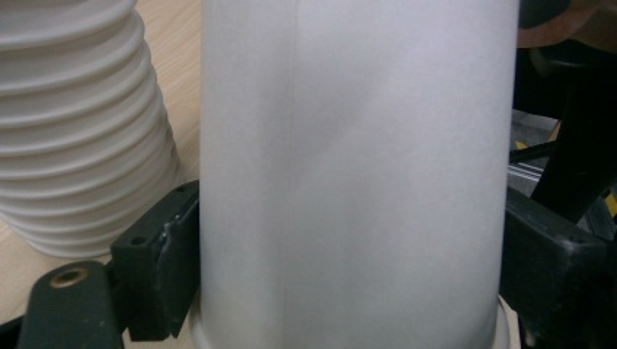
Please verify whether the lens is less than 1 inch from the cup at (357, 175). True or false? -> False.
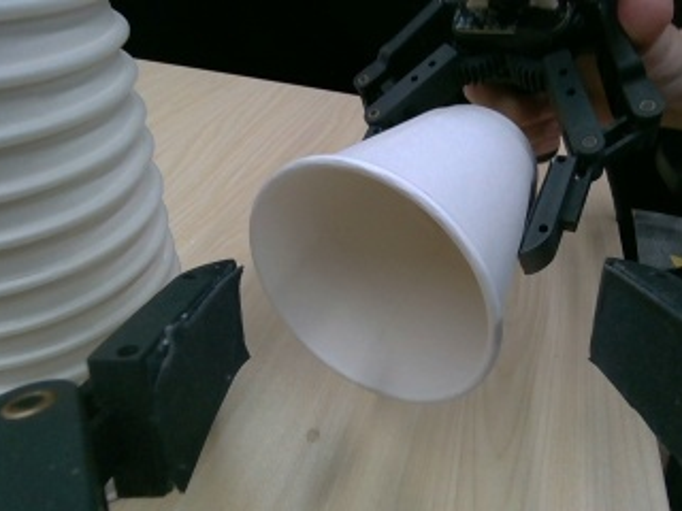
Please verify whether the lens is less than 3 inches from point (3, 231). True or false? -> False.
